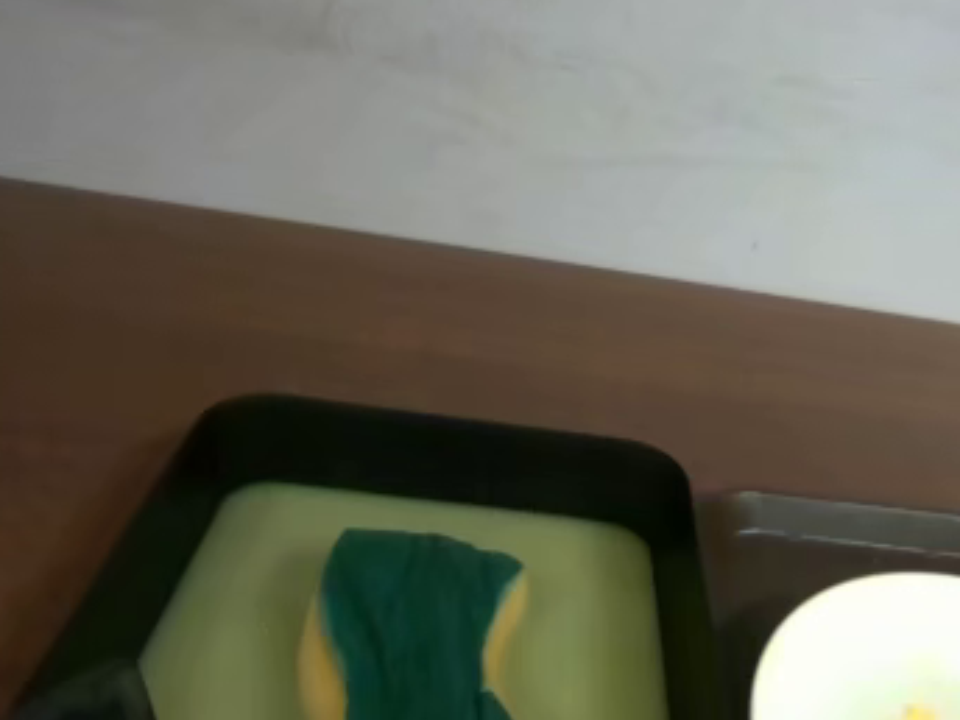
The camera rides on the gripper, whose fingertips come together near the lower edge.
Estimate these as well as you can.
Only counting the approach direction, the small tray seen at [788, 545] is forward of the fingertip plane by 25.6 centimeters.
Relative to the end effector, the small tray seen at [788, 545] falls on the right.
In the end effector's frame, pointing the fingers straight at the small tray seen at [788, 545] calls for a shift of 7.9 centimeters right and 16.9 centimeters down.
